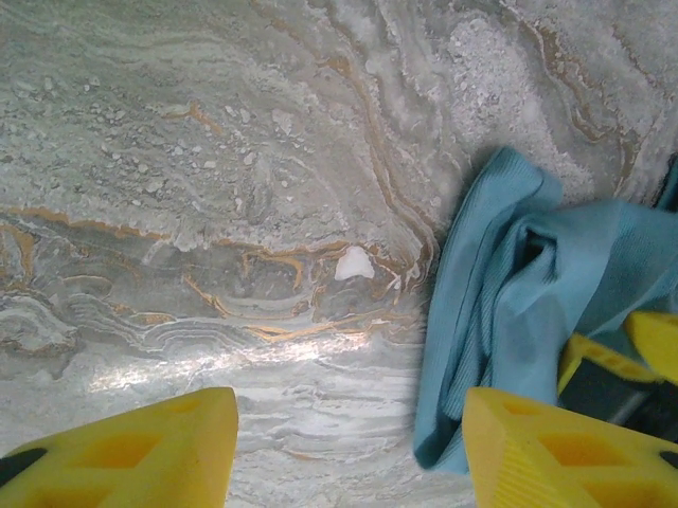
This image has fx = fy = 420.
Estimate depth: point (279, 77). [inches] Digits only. 6.5
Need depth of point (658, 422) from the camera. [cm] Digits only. 21.2
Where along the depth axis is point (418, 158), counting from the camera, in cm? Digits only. 20.3
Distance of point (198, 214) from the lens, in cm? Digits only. 16.9
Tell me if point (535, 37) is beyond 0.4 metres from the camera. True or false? false
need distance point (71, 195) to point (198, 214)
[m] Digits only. 0.045
